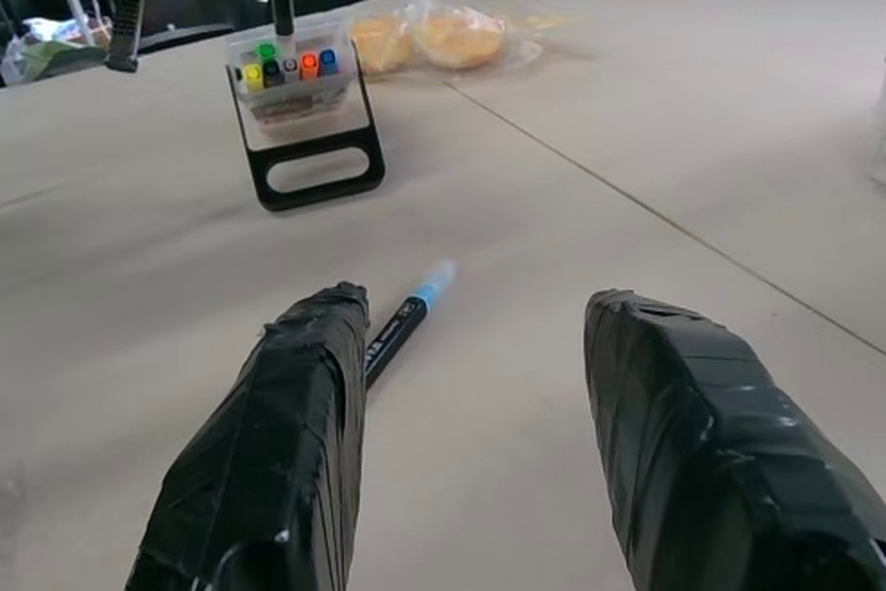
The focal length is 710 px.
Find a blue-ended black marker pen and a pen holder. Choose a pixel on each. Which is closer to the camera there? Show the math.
Blue-ended black marker pen: at (414, 308), depth: about 29.5 cm
Pen holder: at (294, 119), depth: about 40.2 cm
Depths: 29.5 < 40.2
Closer to the camera: blue-ended black marker pen
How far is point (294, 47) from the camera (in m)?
0.387
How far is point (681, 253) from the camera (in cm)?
32.7
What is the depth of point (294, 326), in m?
0.082
